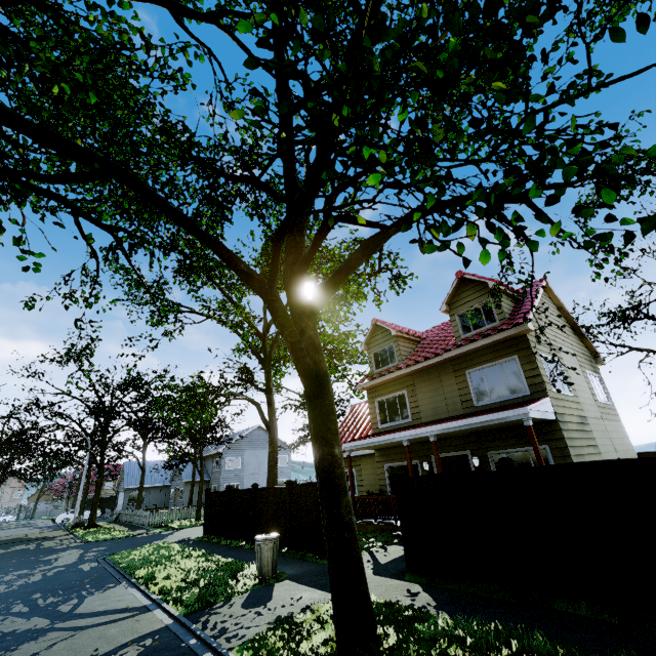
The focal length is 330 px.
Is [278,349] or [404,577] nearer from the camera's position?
[404,577]

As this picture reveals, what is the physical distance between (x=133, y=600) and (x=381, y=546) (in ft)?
22.7

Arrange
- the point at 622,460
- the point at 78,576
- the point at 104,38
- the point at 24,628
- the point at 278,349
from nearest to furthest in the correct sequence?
1. the point at 622,460
2. the point at 24,628
3. the point at 104,38
4. the point at 78,576
5. the point at 278,349

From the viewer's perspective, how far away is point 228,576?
9.03 meters

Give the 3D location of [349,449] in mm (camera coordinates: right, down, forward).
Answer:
(921, 5323, 14375)

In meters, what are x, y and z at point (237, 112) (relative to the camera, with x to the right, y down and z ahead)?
(-0.94, -2.23, 3.39)

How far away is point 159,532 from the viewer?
22.1 m

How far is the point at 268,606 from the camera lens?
666cm

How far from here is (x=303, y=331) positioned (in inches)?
260

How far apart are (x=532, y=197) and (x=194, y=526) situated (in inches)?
1113

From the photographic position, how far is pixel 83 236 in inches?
432

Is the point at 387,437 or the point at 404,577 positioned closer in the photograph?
the point at 404,577

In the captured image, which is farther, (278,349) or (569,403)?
(278,349)

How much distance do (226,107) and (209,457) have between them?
42.2 meters

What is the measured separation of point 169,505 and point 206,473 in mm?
6794

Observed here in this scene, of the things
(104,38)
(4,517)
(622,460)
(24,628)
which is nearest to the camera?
(622,460)

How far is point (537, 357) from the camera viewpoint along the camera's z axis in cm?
1123

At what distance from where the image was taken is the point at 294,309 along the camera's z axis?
681 cm

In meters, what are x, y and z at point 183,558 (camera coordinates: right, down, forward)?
(-5.15, 8.23, 11.73)

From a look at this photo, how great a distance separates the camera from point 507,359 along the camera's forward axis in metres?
11.8

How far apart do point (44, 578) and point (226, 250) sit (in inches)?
547

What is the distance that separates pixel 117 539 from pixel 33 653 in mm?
18060

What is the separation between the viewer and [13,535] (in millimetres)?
29984
